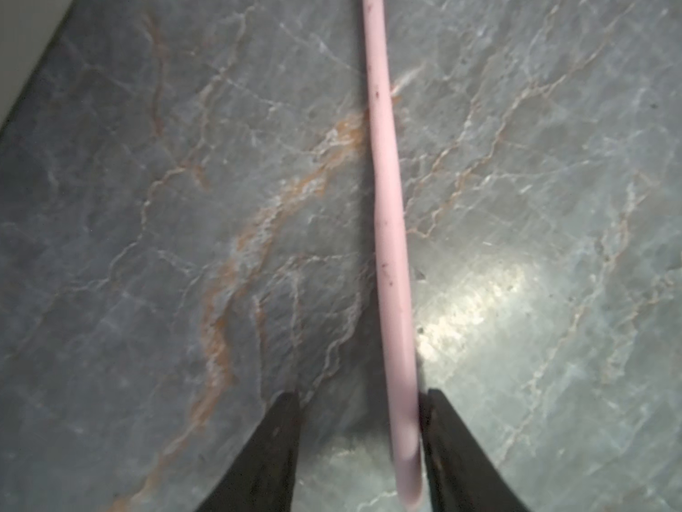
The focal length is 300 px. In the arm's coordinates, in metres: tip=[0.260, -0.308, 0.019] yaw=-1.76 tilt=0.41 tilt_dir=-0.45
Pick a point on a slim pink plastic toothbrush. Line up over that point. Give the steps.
Slim pink plastic toothbrush: at (387, 205)
Where the gripper would land: (353, 400)
Error right in the picture ≈ 0.009 m
Error up in the picture ≈ 0.060 m
Picture right, in the arm's axes = (cos(yaw), sin(yaw)) = (cos(-1.76), sin(-1.76)) = (-0.188, -0.982)
Picture up, in the arm's axes = (-sin(yaw), cos(yaw)) = (0.982, -0.188)
Move = error right × picture right + error up × picture up = 0.009 × (-0.188, -0.982) + 0.060 × (0.982, -0.188) = (0.057, -0.020) m
Goal = tip + move = (0.260, -0.308) + (0.057, -0.020) = (0.317, -0.328) m
Length of the move = √(0.057² + (-0.020)²) = 0.060 m
Already lined up (within 0.02 m)? 0.060 ≥ 0.02, so no
